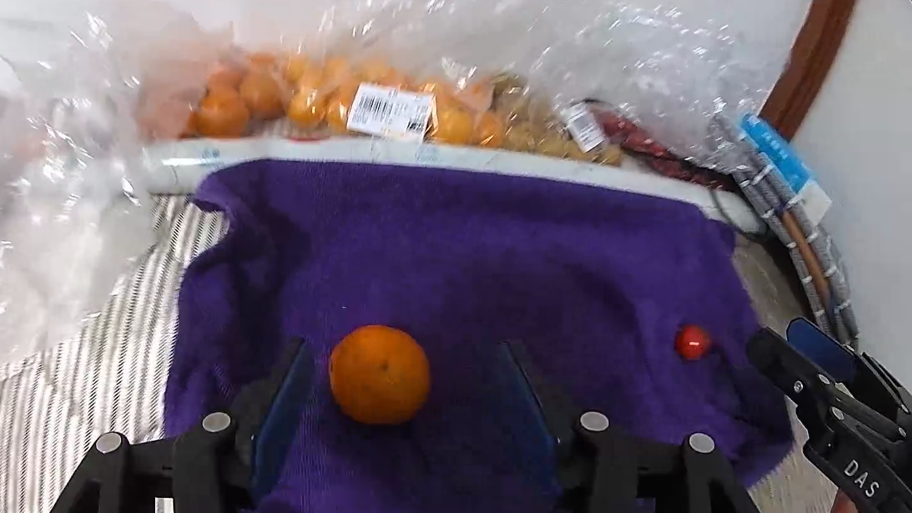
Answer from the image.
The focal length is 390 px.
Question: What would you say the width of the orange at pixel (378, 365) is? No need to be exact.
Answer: ~40 mm

